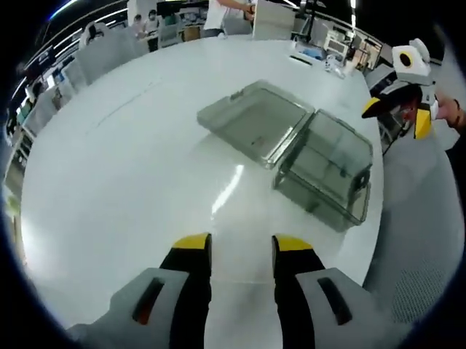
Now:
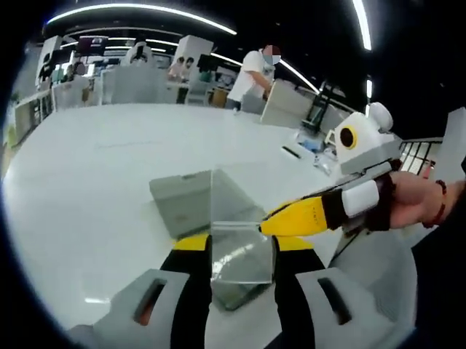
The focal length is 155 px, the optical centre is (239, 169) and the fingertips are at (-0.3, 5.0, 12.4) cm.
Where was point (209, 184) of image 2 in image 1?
[260, 96]
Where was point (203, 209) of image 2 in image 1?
[271, 123]
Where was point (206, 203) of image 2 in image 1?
[270, 116]
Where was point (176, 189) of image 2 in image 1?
[229, 112]
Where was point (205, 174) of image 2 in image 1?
[252, 86]
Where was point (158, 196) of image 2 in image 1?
[215, 125]
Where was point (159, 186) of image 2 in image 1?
[210, 115]
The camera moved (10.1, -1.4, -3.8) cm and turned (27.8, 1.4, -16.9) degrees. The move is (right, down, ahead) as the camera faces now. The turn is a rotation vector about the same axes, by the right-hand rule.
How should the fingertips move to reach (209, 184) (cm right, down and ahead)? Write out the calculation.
Same point in image 1: (260, 96)
Lens distortion: small
Without the rotation = (260, 96) rotated by (-27.8, -1.4, 16.9) degrees = (262, 183)
Shift in x = 262 - 209 = 53 px
Pixels from centre = 262 - 239 = 23 px
Depth = (focal length * move right - pixels from centre * move ahead) / shift = (155 * 10.1 - 23 * (-3.8)) / 53 = (1565.5 - (-87.4)) / 53 = 1652.9 / 53 = 31.2 cm
Right of the camera: about -6.2 cm
Down from the camera: about 3.1 cm
Offset = (right, down, depth) - fingertips = (-6.2, 3.1, 31.2) - (-0.3, 5.0, 12.4) = (-5.9, -1.9, 18.8) cm
Between the fingers? no
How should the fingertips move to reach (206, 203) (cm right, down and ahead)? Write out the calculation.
Same point in image 1: (270, 116)
Lens distortion: small
Without the rotation = (270, 116) rotated by (-27.8, -1.4, 16.9) degrees = (268, 203)
Shift in x = 268 - 206 = 62 px
Pixels from centre = 268 - 239 = 29 px
Depth = (focal length * move right - pixels from centre * move ahead) / shift = (155 * 10.1 - 29 * (-3.8)) / 62 = (1565.5 - (-110.2)) / 62 = 1675.7 / 62 = 27.0 cm
Right of the camera: about -6.0 cm
Down from the camera: about 6.2 cm
Offset = (right, down, depth) - fingertips = (-6.0, 6.2, 27.0) - (-0.3, 5.0, 12.4) = (-5.7, 1.2, 14.6) cm
Between the fingers? no
